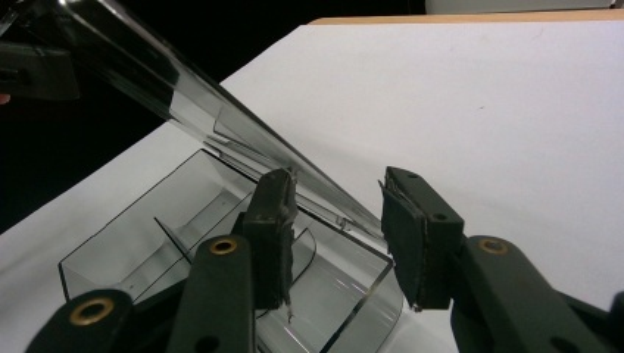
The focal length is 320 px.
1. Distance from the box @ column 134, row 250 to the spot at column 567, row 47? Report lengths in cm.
36.9cm
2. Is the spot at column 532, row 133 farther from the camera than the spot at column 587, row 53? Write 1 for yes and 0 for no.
0
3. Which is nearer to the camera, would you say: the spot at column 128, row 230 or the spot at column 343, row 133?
The spot at column 128, row 230
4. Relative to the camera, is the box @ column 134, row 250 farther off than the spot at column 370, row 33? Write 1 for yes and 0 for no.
0
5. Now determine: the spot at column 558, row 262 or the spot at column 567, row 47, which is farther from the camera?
The spot at column 567, row 47
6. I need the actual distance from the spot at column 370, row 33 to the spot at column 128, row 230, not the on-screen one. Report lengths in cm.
34.5cm
